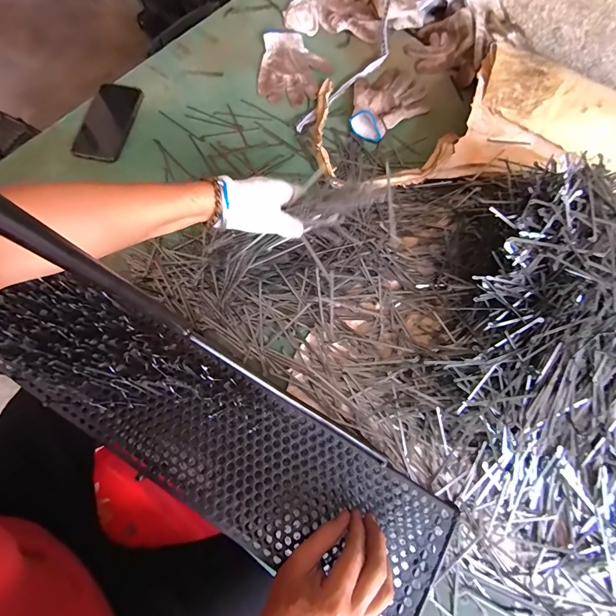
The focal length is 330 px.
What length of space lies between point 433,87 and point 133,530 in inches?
37.80

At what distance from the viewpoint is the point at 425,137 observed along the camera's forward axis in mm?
621

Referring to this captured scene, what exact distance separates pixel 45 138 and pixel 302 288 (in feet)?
1.718

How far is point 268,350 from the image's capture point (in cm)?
47.3

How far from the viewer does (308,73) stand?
0.644 meters

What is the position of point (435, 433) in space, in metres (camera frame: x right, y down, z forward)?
(0.172, 0.168, 0.439)

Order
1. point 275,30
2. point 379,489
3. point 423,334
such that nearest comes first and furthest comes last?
point 379,489
point 423,334
point 275,30

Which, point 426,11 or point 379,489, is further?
point 426,11

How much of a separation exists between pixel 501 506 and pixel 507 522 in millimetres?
21

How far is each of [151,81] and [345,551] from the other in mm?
798

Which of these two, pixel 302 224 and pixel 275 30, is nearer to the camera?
pixel 302 224

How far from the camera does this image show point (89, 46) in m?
1.492

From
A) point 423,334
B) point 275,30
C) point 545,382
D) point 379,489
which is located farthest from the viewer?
point 275,30

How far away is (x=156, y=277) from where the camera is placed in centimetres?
49.3

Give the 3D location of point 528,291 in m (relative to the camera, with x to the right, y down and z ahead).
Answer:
(0.295, -0.023, 0.436)

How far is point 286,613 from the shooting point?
281mm

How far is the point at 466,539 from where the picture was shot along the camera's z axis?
16.10 inches

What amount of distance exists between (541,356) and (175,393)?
45.7 centimetres

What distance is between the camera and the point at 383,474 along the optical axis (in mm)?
351

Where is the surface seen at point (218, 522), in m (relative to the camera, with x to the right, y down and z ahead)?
(-0.091, 0.217, 0.330)

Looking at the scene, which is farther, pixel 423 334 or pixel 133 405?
pixel 423 334

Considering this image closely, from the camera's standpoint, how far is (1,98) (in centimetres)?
151.7

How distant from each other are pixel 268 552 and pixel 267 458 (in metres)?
0.087
